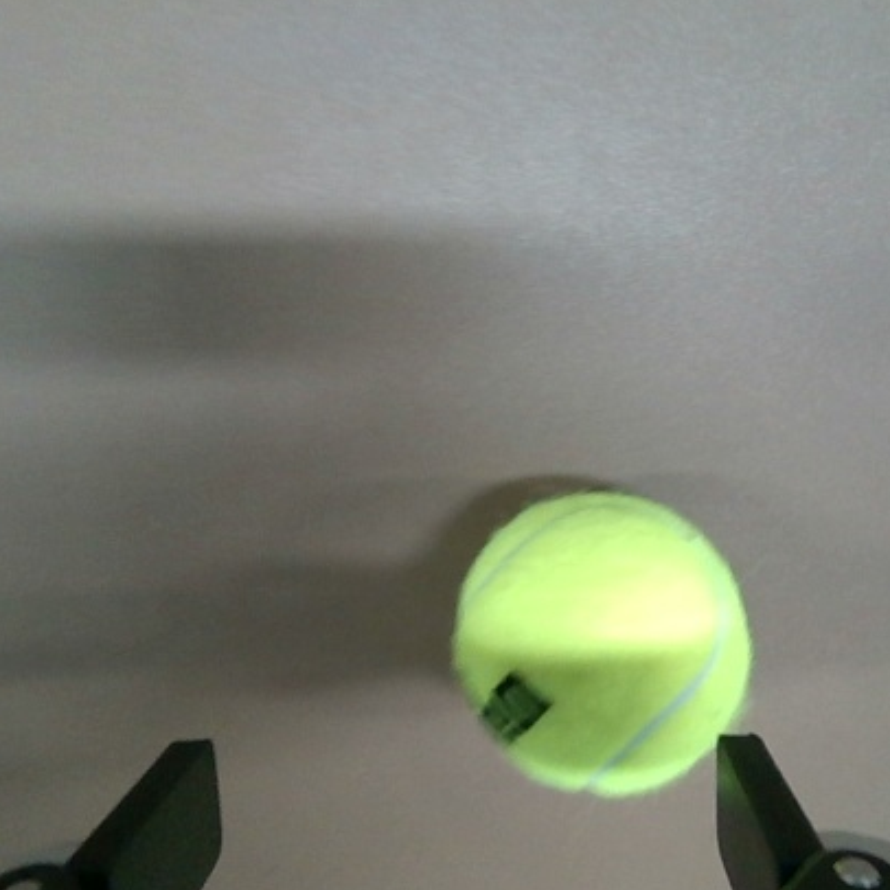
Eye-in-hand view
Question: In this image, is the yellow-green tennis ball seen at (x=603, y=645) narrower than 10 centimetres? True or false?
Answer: True.

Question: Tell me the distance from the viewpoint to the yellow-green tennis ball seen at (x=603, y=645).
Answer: 17.5 centimetres.

